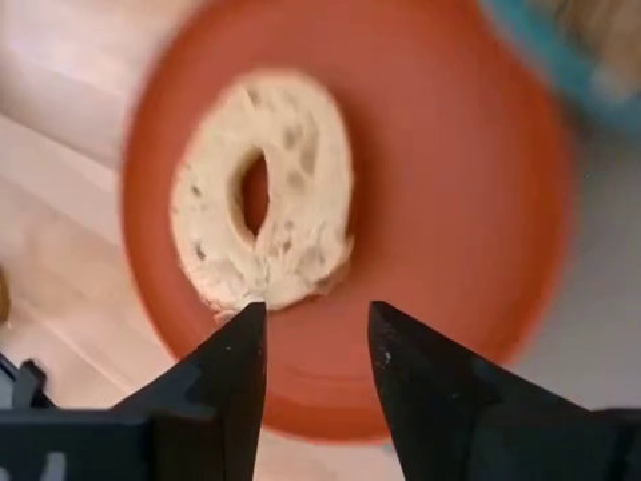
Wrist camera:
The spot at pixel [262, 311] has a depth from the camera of 9.7 cm.
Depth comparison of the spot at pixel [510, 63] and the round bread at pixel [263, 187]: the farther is the round bread at pixel [263, 187].
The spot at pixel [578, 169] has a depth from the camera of 15.0 cm.
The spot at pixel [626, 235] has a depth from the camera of 14.6 cm.
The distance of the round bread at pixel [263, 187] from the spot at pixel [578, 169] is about 11.6 cm.
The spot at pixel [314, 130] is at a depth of 16.7 cm.
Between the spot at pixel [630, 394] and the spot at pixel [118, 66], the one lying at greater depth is the spot at pixel [118, 66].
